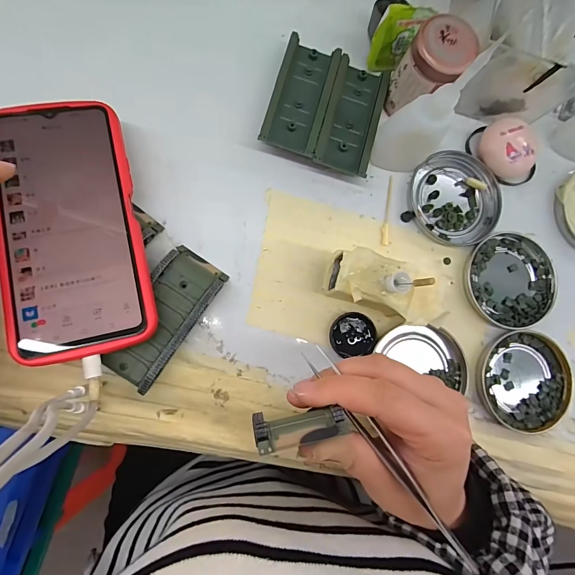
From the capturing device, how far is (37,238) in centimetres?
21.6

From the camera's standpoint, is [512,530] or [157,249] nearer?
[512,530]

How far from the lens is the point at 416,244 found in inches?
11.37

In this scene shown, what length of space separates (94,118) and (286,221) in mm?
150

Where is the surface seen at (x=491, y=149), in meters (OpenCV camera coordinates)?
(0.170, -0.115, 0.291)

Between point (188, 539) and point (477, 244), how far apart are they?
0.29 metres

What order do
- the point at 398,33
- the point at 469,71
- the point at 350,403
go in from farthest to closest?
1. the point at 398,33
2. the point at 469,71
3. the point at 350,403

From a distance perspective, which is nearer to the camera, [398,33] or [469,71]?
[469,71]

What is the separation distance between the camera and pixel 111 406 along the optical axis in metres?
0.23

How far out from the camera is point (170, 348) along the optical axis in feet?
0.76

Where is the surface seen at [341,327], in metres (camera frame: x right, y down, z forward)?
(0.042, 0.031, 0.272)

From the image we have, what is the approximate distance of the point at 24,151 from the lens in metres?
0.22

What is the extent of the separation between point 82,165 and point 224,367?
6.59 inches

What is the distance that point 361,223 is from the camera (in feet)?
0.93

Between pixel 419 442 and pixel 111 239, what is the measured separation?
213 millimetres

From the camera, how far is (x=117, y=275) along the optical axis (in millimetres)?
220

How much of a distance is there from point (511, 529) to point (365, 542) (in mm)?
82

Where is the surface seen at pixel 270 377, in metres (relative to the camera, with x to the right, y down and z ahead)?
(-0.013, 0.067, 0.260)

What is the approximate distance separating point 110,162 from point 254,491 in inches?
9.92

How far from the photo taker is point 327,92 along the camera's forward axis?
0.28 m

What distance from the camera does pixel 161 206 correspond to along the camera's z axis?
0.26m

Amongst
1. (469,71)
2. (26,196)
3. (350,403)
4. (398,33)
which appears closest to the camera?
(350,403)

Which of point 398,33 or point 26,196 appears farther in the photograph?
point 398,33
